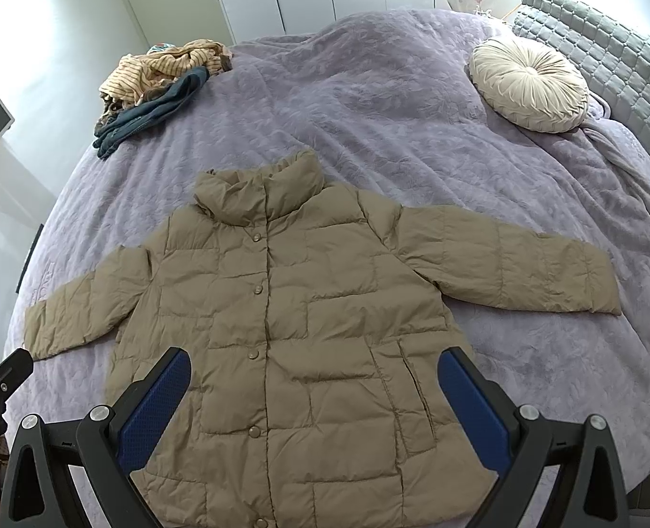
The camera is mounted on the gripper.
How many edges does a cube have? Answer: 12 edges
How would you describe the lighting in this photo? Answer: Bright and fairly even
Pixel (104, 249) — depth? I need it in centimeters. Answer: 53.1 centimetres
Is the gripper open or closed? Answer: Open
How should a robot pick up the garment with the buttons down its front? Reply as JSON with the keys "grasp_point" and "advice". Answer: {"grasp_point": "the collar", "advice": "Pinch the fabric firmly and lift slowly, without pulling on the buttons."}
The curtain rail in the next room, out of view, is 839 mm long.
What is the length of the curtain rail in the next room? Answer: The curtain rail in the next room is 839 mm long.
